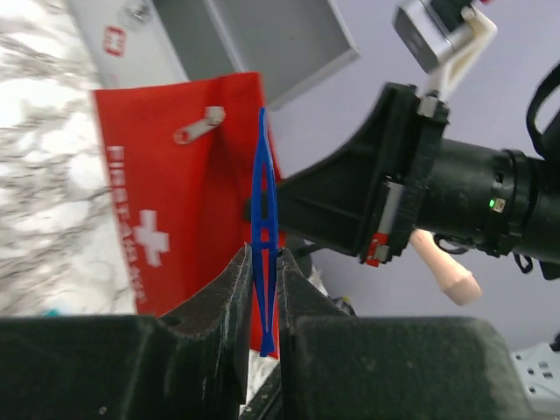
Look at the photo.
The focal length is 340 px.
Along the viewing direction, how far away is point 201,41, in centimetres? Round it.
Estimated at 54 centimetres.
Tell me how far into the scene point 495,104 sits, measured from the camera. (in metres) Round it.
Roughly 0.57 metres.
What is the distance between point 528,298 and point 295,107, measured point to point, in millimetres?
567 millimetres or so.
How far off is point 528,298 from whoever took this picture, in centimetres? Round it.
I'd estimate 60 centimetres.
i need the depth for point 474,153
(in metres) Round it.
Point 474,153 sits about 0.19 metres away.
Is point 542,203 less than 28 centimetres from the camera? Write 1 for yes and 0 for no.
1
